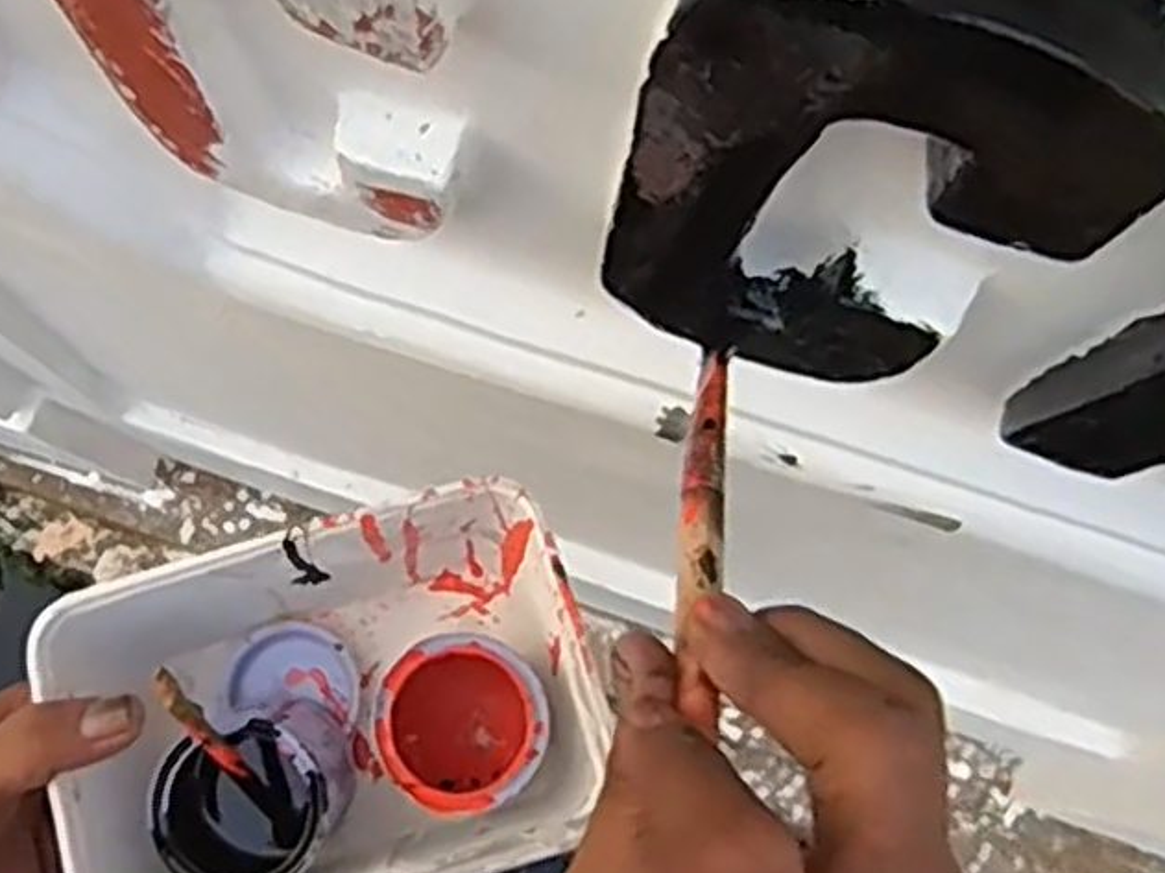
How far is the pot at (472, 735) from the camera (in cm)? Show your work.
Edge pixels: (460, 633), (460, 815)
Real span ~ 6.4 cm
Apparent span = 815 - 633 = 182 px
Focal length ~ 1230 px
Depth = focal length * real span / apparent span = 1230 * 6.4 / 182 = 43.3 cm
